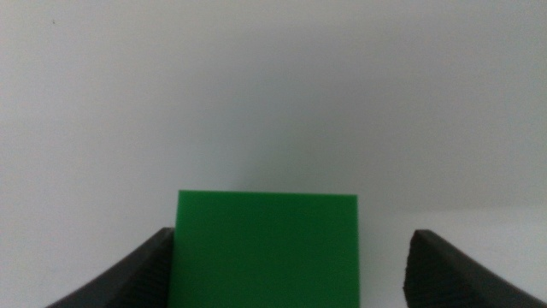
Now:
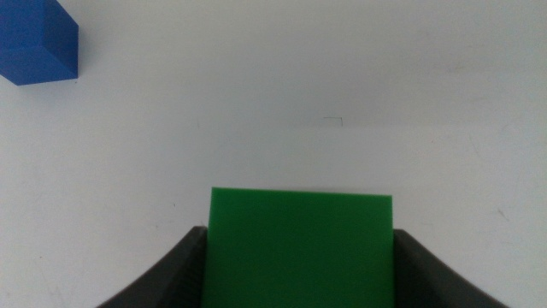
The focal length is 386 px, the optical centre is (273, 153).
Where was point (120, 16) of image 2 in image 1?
out of view
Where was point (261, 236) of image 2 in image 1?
moved
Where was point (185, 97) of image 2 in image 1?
out of view
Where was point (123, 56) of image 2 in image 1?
out of view
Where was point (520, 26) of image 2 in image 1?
out of view
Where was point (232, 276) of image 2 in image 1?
moved
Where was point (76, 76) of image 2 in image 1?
out of view
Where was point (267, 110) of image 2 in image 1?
out of view
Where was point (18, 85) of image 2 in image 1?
out of view
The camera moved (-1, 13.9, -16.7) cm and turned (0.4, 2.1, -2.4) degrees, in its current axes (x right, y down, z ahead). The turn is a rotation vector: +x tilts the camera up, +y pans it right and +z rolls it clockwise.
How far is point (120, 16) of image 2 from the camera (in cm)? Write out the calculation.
Same point in image 1: out of view, so can't triangulate
Depth by eye ~ 31.0 cm
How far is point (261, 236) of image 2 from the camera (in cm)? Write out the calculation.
Same point in image 1: it moved, so can't triangulate
Depth by eye ~ 10.9 cm
